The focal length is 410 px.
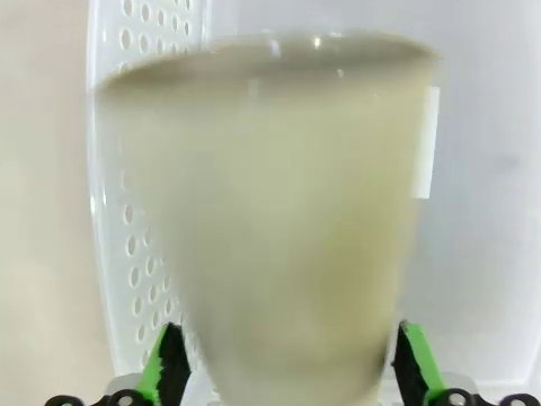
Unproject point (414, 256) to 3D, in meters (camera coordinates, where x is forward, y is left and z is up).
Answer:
(0.185, -0.068, -0.025)

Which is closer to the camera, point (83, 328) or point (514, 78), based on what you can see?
point (514, 78)

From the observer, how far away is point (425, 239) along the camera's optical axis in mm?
184

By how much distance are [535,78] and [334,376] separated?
0.165m

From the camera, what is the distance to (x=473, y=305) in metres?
0.184

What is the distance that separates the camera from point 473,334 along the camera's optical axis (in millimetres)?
186

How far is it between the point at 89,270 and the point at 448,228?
19.4cm

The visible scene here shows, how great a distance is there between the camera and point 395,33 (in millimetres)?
173

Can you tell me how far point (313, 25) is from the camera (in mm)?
178

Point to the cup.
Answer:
(276, 228)

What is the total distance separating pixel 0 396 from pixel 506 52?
0.413m

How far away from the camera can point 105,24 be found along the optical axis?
0.373 ft

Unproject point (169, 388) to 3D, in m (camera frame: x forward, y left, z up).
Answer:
(0.107, 0.029, -0.053)

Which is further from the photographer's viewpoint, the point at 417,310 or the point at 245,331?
the point at 417,310

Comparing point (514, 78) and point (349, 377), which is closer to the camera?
point (349, 377)

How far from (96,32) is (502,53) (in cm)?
17.4

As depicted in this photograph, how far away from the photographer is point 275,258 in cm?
11.4

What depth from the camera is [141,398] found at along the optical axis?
9.3 cm
